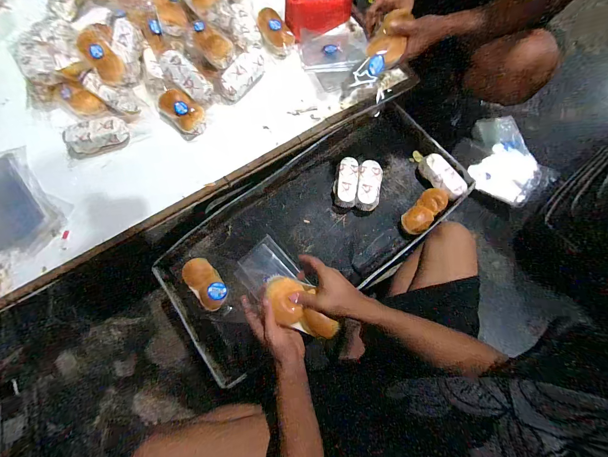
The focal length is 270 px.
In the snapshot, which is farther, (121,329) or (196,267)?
(121,329)

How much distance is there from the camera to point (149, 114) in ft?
2.319

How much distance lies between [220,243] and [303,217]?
0.802 ft

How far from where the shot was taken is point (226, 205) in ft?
2.393

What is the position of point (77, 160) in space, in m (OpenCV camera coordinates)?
(-0.573, -0.171, 0.674)

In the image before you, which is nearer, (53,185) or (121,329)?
(53,185)

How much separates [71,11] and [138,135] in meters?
0.492

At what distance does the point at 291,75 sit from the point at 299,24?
0.135 m

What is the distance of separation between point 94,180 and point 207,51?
421 millimetres

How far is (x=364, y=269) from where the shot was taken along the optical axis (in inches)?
27.54

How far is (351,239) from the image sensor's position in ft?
2.389

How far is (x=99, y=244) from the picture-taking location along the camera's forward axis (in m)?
0.618

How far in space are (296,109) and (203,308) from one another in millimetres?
569

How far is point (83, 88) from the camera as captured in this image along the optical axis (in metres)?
0.674

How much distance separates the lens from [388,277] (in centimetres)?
68.9

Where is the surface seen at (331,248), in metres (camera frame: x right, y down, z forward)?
(0.074, 0.054, 0.722)

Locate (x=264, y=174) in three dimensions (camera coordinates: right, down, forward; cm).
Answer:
(-10.6, -14.7, 72.4)

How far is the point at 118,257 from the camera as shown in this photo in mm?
660

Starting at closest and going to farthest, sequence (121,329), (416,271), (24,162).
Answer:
(416,271) → (24,162) → (121,329)

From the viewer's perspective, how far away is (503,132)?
0.885m

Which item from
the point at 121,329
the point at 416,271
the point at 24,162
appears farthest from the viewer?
the point at 121,329

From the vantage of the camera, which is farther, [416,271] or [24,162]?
[24,162]

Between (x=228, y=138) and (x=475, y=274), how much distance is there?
668 millimetres
